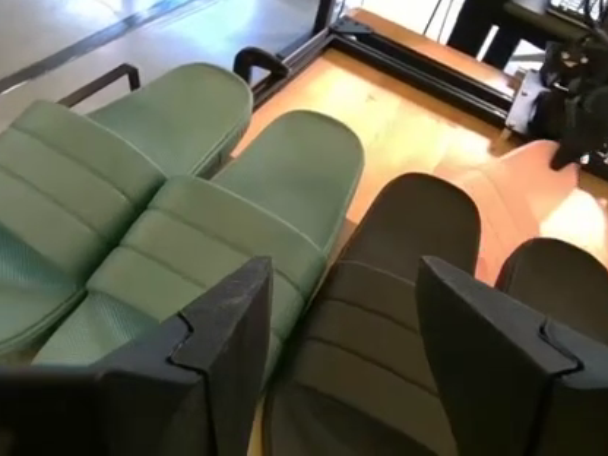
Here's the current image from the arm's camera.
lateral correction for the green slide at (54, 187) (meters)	left by 0.122
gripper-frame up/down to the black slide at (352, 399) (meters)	down by 0.088
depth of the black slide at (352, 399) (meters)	0.193
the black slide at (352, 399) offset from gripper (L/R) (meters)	right by 0.010
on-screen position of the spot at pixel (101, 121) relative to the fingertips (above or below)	above
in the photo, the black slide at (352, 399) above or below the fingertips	below
